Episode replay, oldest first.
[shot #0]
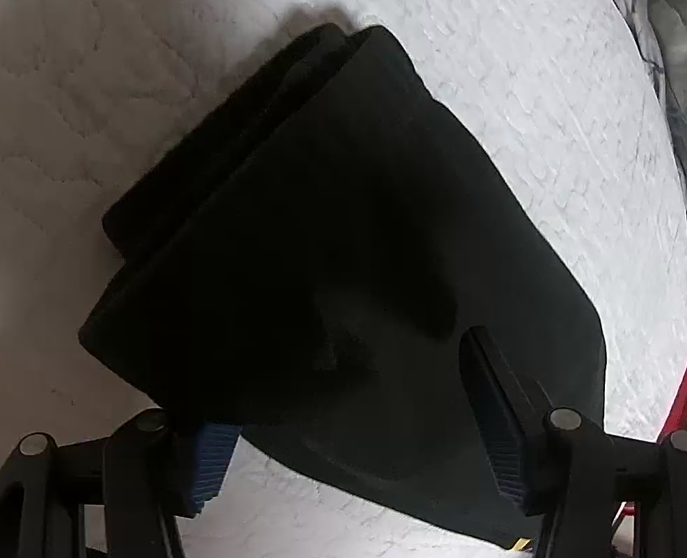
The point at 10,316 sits 0.10 meters from the camera.
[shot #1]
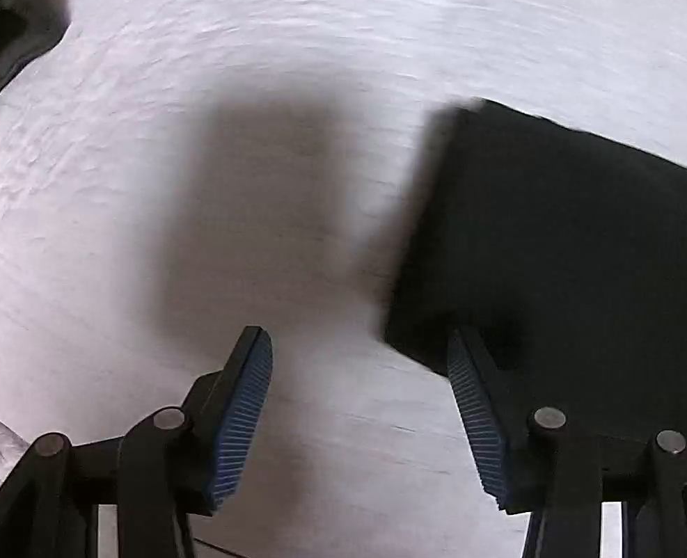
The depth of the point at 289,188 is 0.18 meters.
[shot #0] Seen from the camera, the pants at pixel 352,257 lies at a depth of 0.13 meters.
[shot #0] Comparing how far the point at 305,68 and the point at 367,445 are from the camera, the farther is the point at 367,445.
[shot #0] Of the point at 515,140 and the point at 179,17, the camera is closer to the point at 179,17.
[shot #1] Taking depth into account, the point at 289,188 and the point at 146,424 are 0.13 meters apart.
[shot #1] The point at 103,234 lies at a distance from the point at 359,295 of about 0.13 meters.
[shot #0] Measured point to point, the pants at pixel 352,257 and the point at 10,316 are 0.11 meters apart.
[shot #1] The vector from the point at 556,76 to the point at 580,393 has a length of 0.16 meters.
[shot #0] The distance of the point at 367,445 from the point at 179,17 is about 0.17 meters.
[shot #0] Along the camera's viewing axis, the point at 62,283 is 0.11 meters out.
